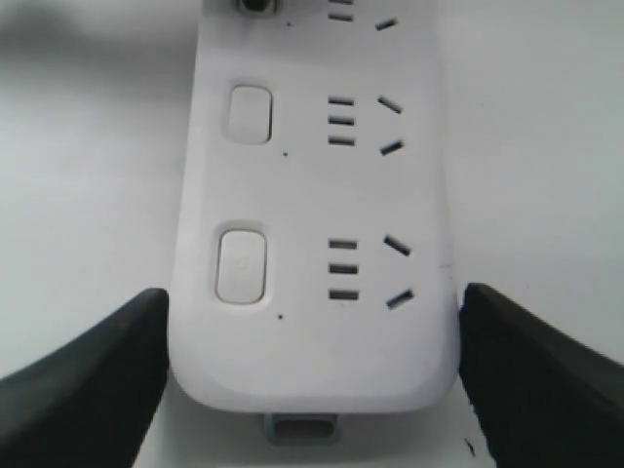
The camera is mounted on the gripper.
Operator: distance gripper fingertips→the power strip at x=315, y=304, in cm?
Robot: Approx. 1.1 centimetres.
